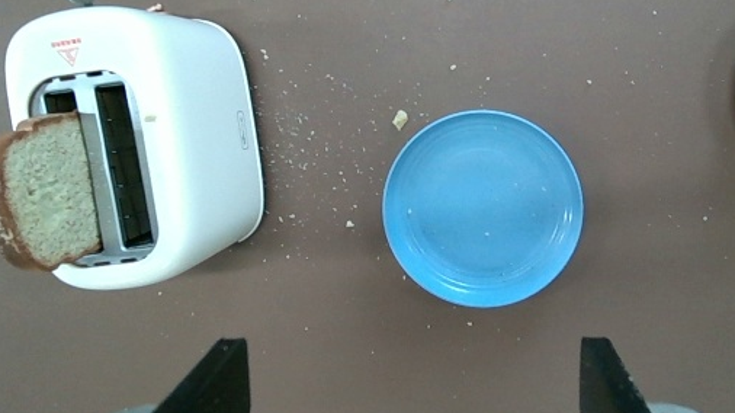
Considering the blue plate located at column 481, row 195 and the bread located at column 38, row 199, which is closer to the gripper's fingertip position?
The bread
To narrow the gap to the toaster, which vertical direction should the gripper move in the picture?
Up
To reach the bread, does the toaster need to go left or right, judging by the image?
Left
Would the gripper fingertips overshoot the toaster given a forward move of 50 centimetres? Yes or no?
Yes
